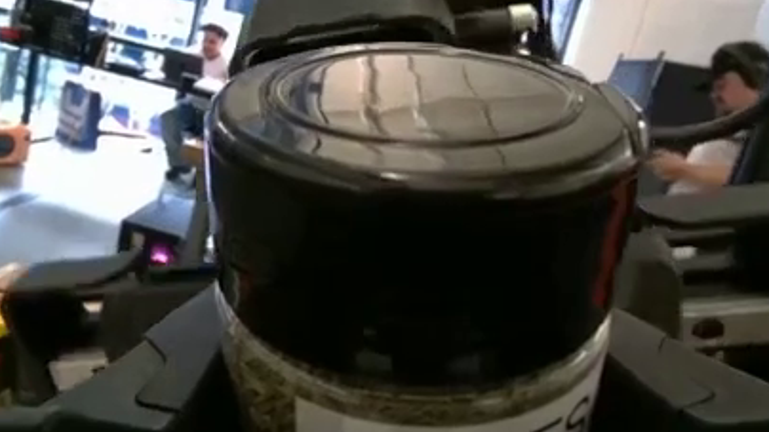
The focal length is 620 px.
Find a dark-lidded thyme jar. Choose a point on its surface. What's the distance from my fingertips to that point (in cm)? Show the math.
Where the fingertips would meet: at (380, 292), depth ≈ 11.0 cm
Dark-lidded thyme jar: at (421, 166), depth ≈ 5.5 cm
Ahead = object depth - fingertip depth = 5.5 - 11.0 = -5.5 cm
Right of the fingertips ≈ -0.1 cm
Down from the fingertips ≈ -2.1 cm
Total distance = sqrt(ahead^2 + right^2 + down^2) = sqrt((-5.5)^2 + (-0.1)^2 + (-2.1)^2) = 5.9 cm
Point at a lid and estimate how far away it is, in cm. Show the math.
Location: (434, 118)
Edge pixels: (218, 108), (638, 127)
Size in the image = sqrt((638 - 218)^2 + (127 - 108)^2) = 420 px
Physical size ≈ 4.3 cm
Depth = focal length * physical size / size in the image = 620 * 4.3 / 420 = 6.3 cm
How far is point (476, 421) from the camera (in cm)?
6.0
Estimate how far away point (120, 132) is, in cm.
400.9
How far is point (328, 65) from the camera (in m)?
0.07
